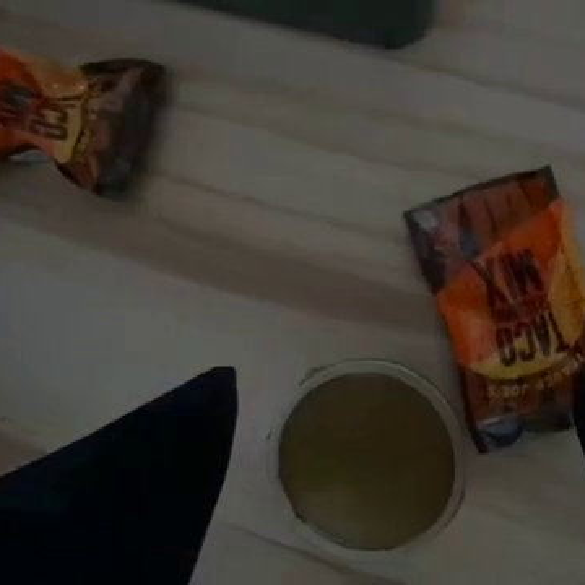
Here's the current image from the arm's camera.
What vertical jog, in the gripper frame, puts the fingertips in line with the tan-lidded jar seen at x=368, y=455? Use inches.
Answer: 1.7 in down
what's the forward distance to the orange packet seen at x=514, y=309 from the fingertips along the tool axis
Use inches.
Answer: ~5.3 in
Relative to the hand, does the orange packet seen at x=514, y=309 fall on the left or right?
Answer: Right
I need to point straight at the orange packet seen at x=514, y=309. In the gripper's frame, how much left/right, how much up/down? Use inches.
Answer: 2.4 in right, 1.5 in down
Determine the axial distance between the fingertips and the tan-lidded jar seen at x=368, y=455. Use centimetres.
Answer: ~3.3 cm
